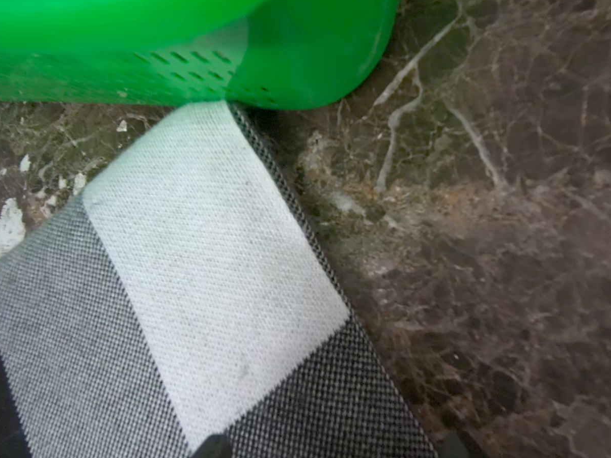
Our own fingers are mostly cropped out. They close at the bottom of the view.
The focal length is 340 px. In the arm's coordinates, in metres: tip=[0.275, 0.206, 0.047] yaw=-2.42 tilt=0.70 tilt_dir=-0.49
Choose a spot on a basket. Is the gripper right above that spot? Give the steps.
Basket: pixel (266, 30)
Spot straight below the gripper: (349, 436)
Gap right in the picture ~ -0.009 m
Gap up in the picture ~ 0.101 m
Picture right, in the arm's axes = (cos(yaw), sin(yaw)) = (cos(-2.42), sin(-2.42)) = (-0.751, -0.661)
Picture up, in the arm's axes = (-sin(yaw), cos(yaw)) = (0.661, -0.751)
Move = gap right * picture right + gap up * picture up = -0.009 * (-0.751, -0.661) + 0.101 * (0.661, -0.751) = (0.074, -0.070) m
Target = tip + move = (0.275, 0.206) + (0.074, -0.070) = (0.349, 0.136) m
Distance to move = sqrt(0.074**2 + (-0.070)**2) = 0.102 m
Lined up (within 0.02 m)? 0.102 >= 0.02, so no
